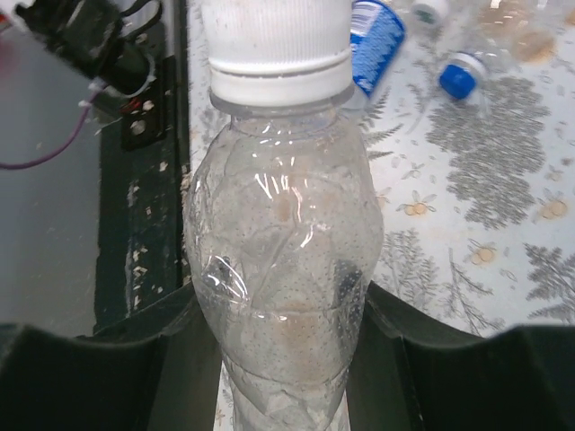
Moving the blue cap seen at (455,80) and the white cap seen at (280,53) only sideways so that one eclipses the other as seen from the camera, which does the eclipsing, the white cap seen at (280,53) or the blue cap seen at (455,80)? the white cap
An arrow drawn on the photo from the blue cap seen at (455,80) to the white cap seen at (280,53) points which way horizontally, left or right? left
Say the blue cap seen at (455,80) is blown leftward. Does it drift toward the middle or the edge of the image? the middle
Suppose a depth-based mist overlay is applied to the picture. Which of the blue cap seen at (455,80) or the white cap seen at (280,53) would be hidden less by the mist? the white cap
